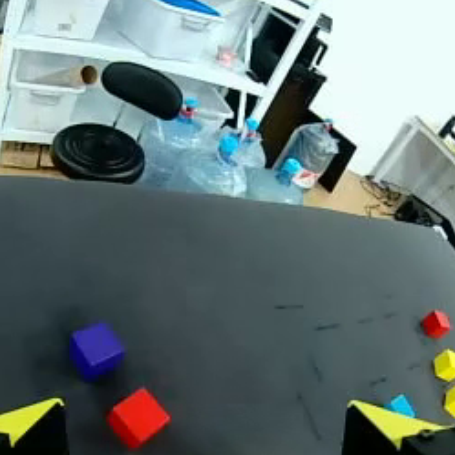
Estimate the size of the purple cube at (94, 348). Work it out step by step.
True span ≈ 3.4 cm
Opposite edges: (86, 330), (106, 371)
Span in the image = √((106 - 86)² + (371 - 330)²) = 46 px
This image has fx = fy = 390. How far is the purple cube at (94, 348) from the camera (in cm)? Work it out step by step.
Distance from the camera = focal length · true span / span in the image = 390 · 3.4 / 46 = 28.8 cm
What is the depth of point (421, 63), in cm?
203.6
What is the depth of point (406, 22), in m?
1.809
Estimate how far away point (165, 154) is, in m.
1.375
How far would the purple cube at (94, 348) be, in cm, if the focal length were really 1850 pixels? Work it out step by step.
Distance from the camera = focal length · true span / span in the image = 1850 · 3.4 / 46 = 136.7 cm
